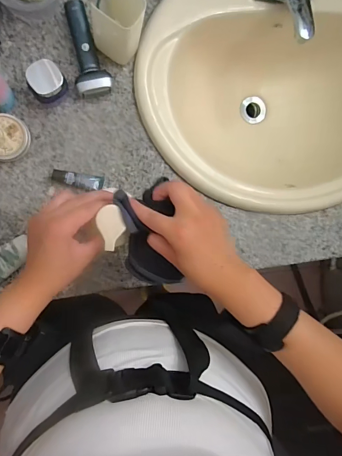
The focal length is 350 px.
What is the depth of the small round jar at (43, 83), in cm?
53.3
